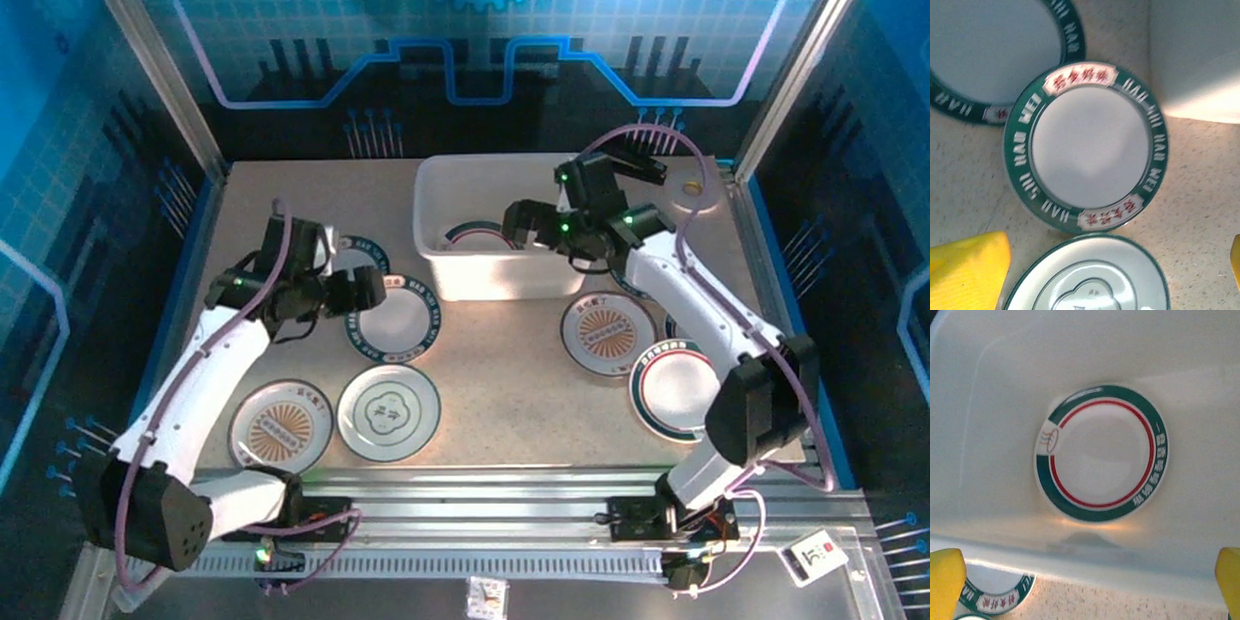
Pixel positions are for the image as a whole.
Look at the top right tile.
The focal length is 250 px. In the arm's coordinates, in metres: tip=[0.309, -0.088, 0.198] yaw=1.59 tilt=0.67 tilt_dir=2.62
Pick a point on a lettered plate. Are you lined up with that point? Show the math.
Lettered plate: pixel (1085, 147)
Spot straight below the gripper: (1056, 202)
Gap right in the image: about 0.032 m
Gap up in the image: about 0.059 m
Image right, in the arm's axes = (cos(yaw), sin(yaw)) = (cos(1.59), sin(1.59)) = (-0.019, 1.000)
Image up, in the arm's axes = (-sin(yaw), cos(yaw)) = (-1.000, -0.019)
Move = gap right * image right + gap up * image up = 0.032 * (-0.019, 1.000) + 0.059 * (-1.000, -0.019) = (-0.060, 0.031) m
New position = tip + move = (0.309, -0.088) + (-0.060, 0.031) = (0.249, -0.057) m
Distance to move = sqrt((-0.060)^2 + 0.031^2) = 0.068 m
Lined up (within 0.02 m)? 0.068 >= 0.02, so no
